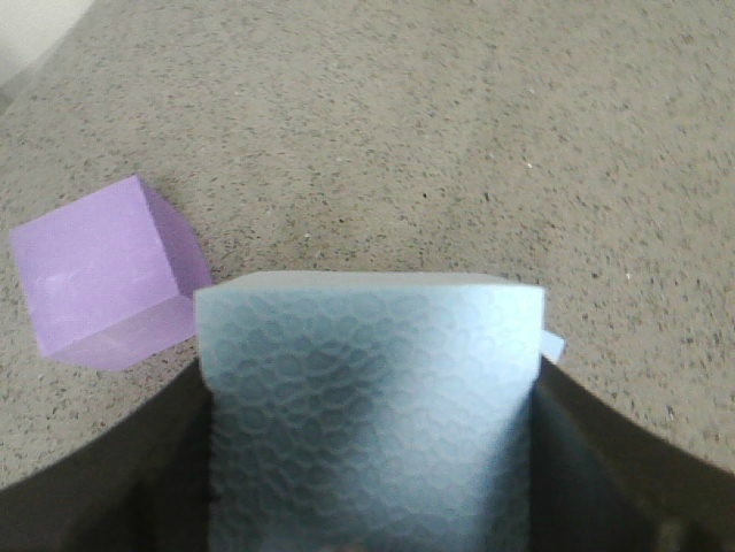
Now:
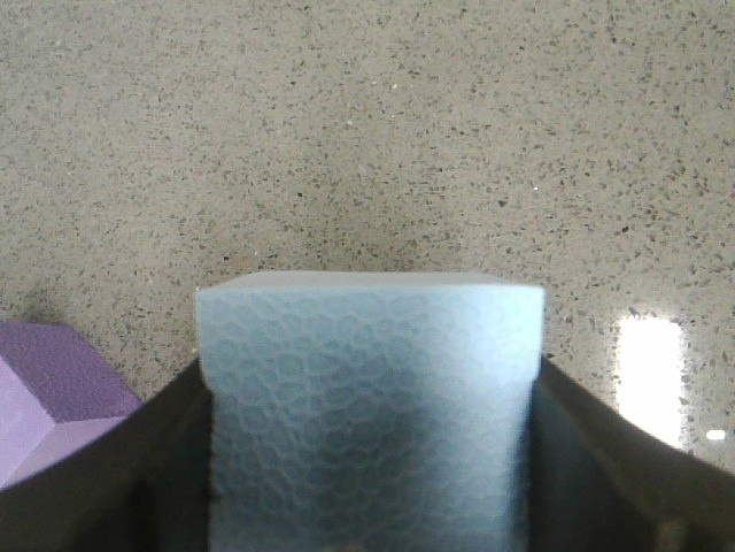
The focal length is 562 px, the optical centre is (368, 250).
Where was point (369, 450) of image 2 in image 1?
moved
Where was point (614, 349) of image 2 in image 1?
hidden
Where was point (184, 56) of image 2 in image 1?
[370, 39]
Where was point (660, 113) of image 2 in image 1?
out of view
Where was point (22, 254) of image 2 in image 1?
[167, 143]
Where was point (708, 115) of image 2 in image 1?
out of view
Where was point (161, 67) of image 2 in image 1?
[347, 39]
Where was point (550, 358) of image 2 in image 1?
hidden
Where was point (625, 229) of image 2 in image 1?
[692, 342]
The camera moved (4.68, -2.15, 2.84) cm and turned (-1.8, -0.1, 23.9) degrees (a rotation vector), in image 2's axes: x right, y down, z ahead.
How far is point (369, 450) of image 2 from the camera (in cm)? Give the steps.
In image 1: it moved, so can't triangulate
Depth by eye ≈ 9.4 cm
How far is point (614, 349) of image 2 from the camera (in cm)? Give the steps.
In image 1: hidden, so can't triangulate
Depth by eye ≈ 22.6 cm
